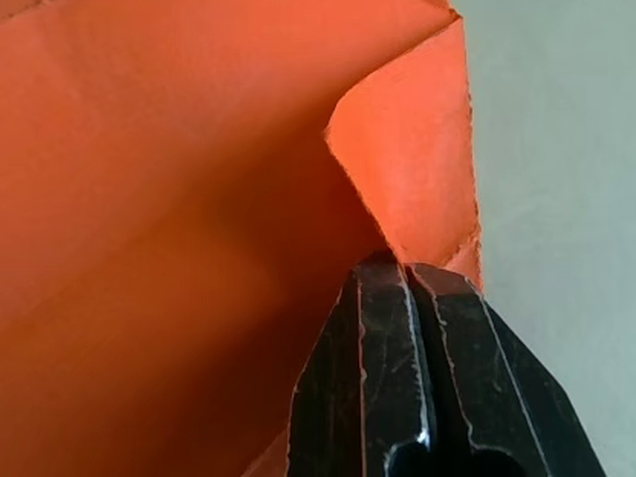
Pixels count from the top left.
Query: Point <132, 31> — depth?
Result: 117 mm or so.
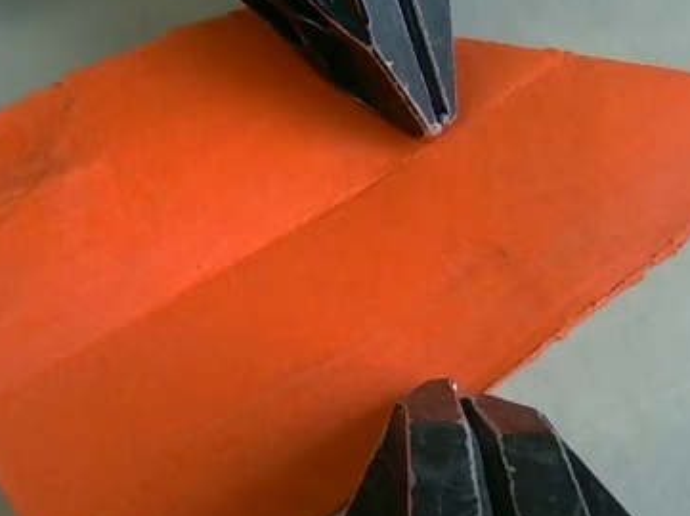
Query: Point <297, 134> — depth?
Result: 133 mm or so.
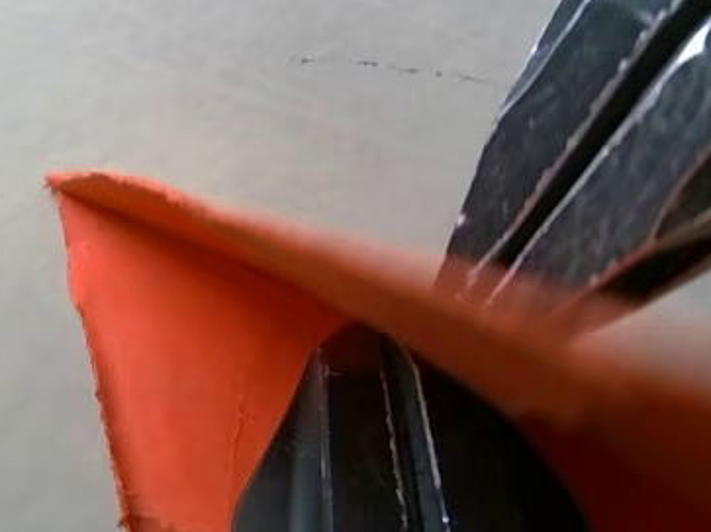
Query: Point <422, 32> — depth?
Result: 144 mm or so.
